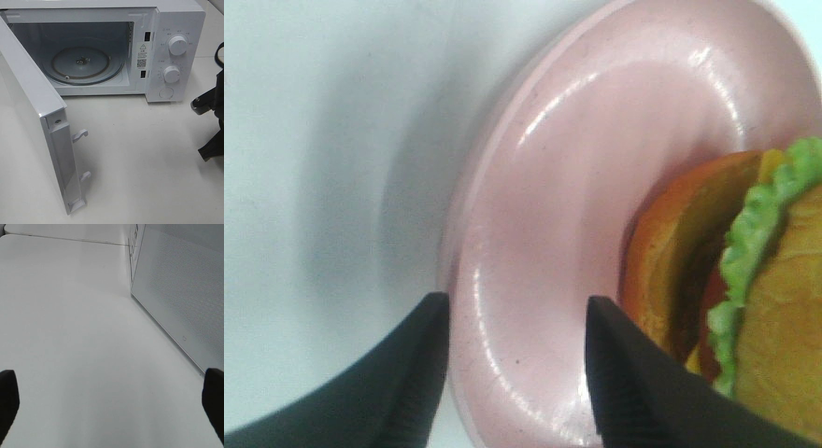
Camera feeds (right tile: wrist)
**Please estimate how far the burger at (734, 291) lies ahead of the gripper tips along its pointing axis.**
30 millimetres

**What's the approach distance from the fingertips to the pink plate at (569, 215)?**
52 millimetres

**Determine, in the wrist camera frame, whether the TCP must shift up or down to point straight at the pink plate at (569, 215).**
Up

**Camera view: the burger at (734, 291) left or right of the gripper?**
Right

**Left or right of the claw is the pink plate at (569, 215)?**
Right

